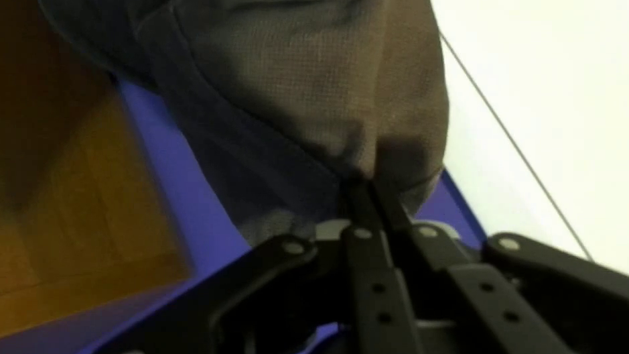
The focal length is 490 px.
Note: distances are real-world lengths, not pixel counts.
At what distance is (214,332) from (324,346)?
21mm

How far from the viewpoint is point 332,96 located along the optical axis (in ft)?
0.50

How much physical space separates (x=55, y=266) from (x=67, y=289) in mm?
23

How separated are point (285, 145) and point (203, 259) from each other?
41.7 cm

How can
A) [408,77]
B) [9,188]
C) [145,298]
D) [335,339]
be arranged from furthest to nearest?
[145,298] → [9,188] → [408,77] → [335,339]

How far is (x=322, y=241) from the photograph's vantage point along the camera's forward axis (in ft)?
0.44

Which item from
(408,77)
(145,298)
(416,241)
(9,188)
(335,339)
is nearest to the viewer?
(335,339)

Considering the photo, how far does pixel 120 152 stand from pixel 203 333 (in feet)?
1.63

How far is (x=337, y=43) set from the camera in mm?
150

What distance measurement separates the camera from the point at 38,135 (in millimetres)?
471

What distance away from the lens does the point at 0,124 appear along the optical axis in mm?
444

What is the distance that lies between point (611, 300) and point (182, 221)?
1.640 ft

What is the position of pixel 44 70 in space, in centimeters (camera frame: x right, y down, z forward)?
(-29.9, -11.8, 51.9)

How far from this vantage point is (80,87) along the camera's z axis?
21.49 inches

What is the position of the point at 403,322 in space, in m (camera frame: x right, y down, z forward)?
(0.016, 0.026, 0.090)

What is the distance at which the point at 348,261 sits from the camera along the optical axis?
0.11 m

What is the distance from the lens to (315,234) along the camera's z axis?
0.14m

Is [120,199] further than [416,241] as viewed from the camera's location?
Yes

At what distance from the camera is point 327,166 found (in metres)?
0.16

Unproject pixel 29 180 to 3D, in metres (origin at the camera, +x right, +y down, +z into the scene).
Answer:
(-0.266, 0.004, 0.440)

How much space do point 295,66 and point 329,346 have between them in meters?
0.09

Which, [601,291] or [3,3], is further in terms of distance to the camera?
[3,3]

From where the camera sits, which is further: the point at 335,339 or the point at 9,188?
the point at 9,188
